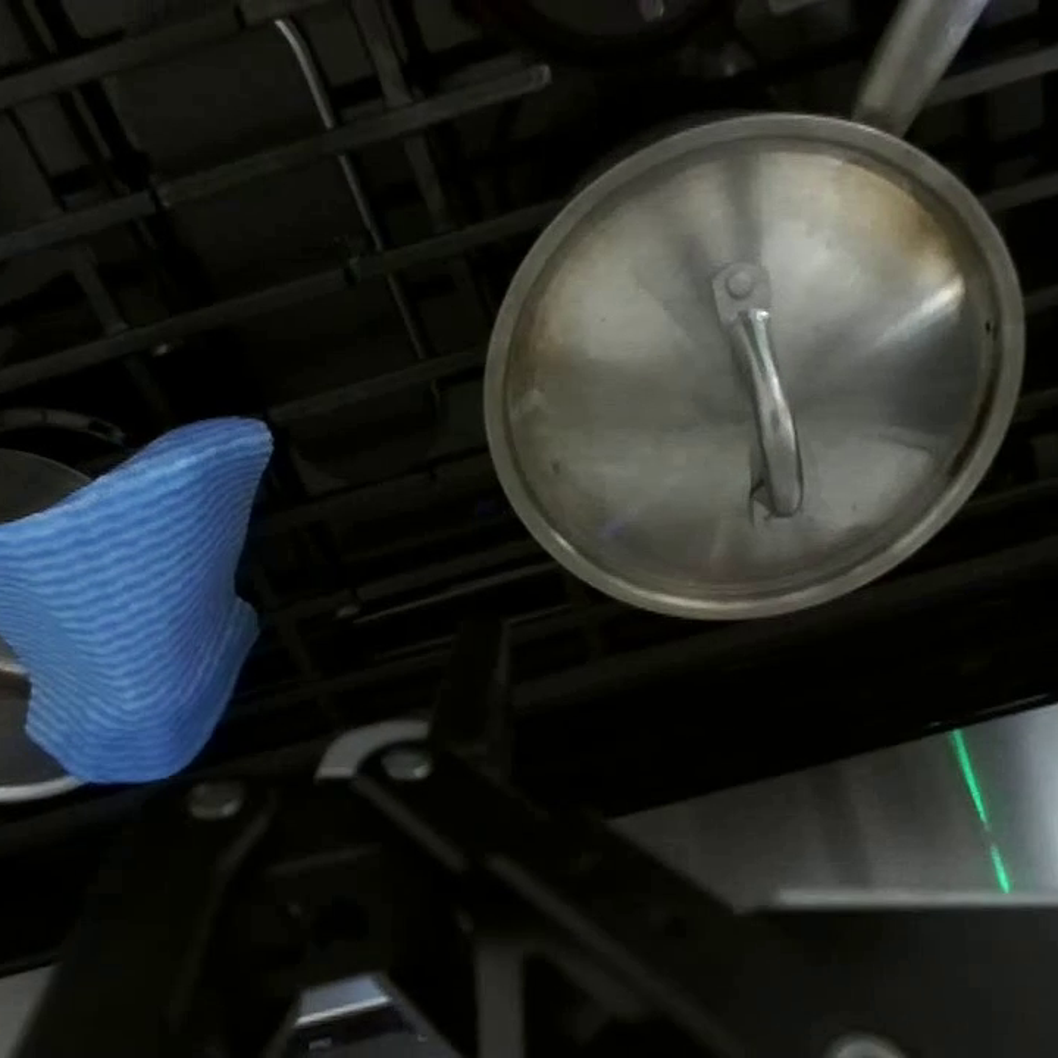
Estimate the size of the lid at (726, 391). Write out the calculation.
Physical span ~ 18.8 cm
Opposite edges: (559, 559), (945, 174)
Apparent span = sqrt((945 - 559)**2 + (559 - 174)**2) = 545 px
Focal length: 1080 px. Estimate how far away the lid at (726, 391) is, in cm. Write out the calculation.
Distance = focal length * physical span / apparent span = 1080 * 18.8 / 545 = 37.3 cm
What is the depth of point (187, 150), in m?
0.436
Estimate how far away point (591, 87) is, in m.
0.453
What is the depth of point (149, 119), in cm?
42.8
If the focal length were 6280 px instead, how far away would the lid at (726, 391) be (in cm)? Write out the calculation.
Distance = focal length * physical span / apparent span = 6280 * 18.8 / 545 = 216.6 cm
